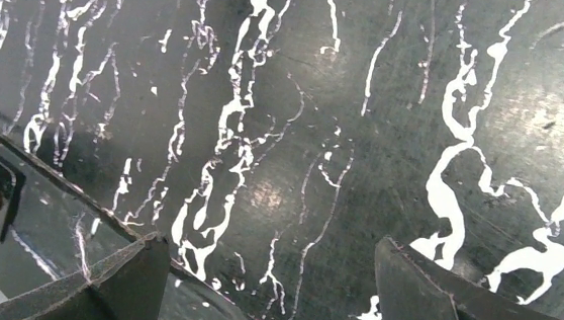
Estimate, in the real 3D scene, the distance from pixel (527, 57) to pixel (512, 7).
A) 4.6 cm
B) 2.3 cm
B
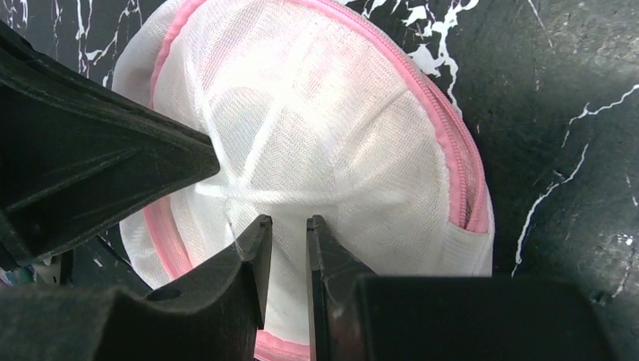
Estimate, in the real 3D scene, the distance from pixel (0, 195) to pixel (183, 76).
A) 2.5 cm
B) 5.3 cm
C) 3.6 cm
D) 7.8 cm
D
